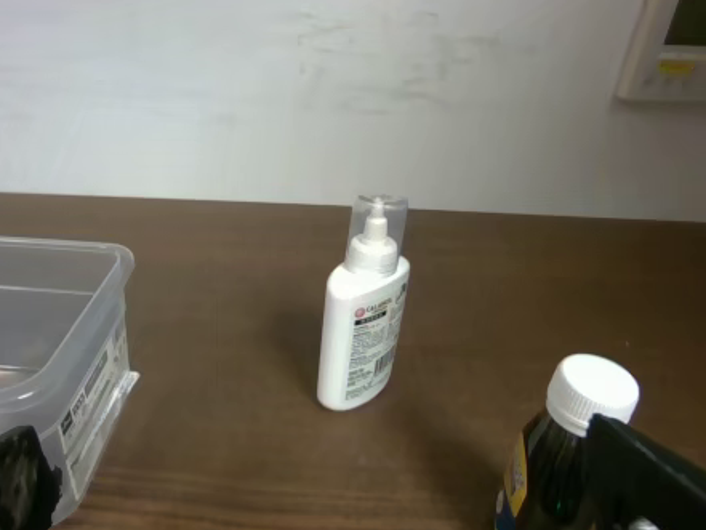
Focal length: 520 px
1. Find the depth of the spot at pixel (642,489).
The spot at pixel (642,489) appears at a camera distance of 0.076 m.
2. When you look at this photo, can you tell me which of the two, the spot at pixel (32,48) or the spot at pixel (162,313), is positioned farther away from the camera that took it?
In this photo, of the spot at pixel (32,48) and the spot at pixel (162,313), the more distant one is the spot at pixel (32,48).
3. From this vantage point, how far off is the spot at pixel (341,248)?
From the viewpoint of this photo, the spot at pixel (341,248) is 0.534 m away.
4. i need the depth for the spot at pixel (292,282)
The camera sees the spot at pixel (292,282) at a depth of 0.468 m.
5. In this picture, how far from the camera is the spot at pixel (665,517)?
From the lens, the spot at pixel (665,517) is about 0.071 m away.
